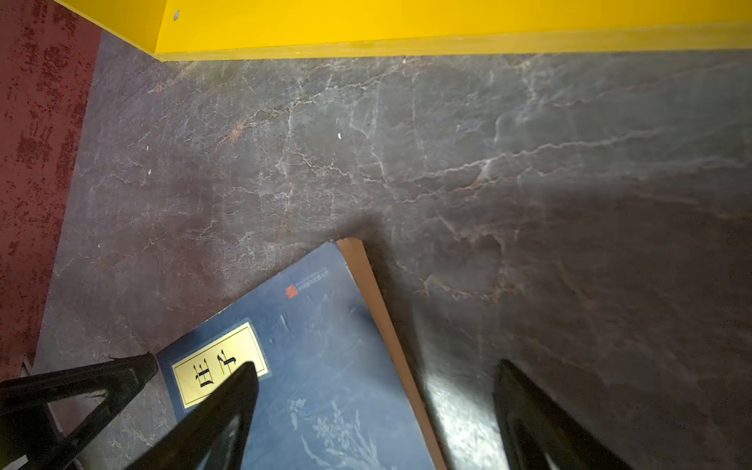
1. With x increasing to the right across the image, is the x-coordinate of the outermost navy book located at x=340, y=413 less than that of the yellow label located at x=202, y=371?
no
2. If the arm picks up objects in order from the left of the image to the right, which does it grab first, the yellow label located at x=202, y=371 or the outermost navy book located at x=340, y=413?
the yellow label
